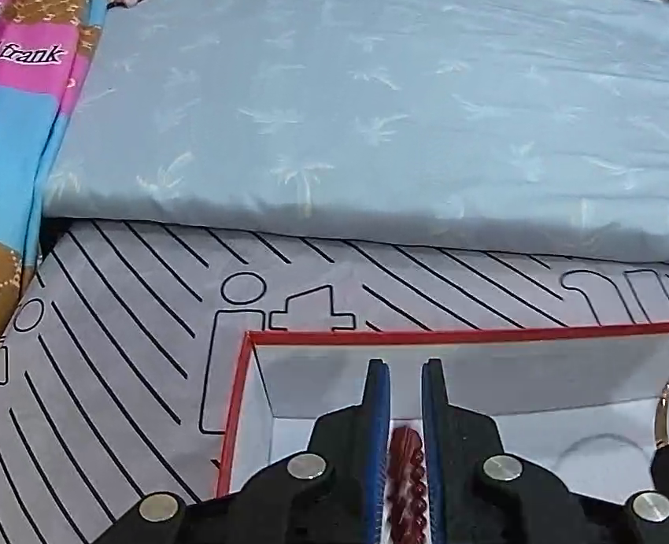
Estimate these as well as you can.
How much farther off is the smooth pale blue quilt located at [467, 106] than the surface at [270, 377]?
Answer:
approximately 6.9 inches
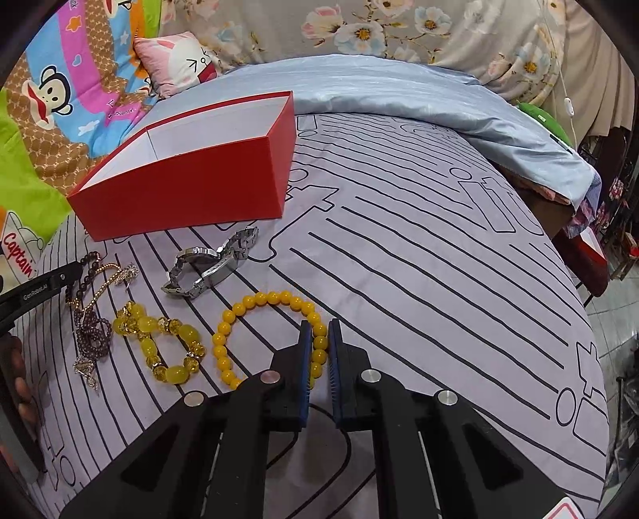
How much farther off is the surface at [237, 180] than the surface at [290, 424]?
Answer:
approximately 3.8 inches
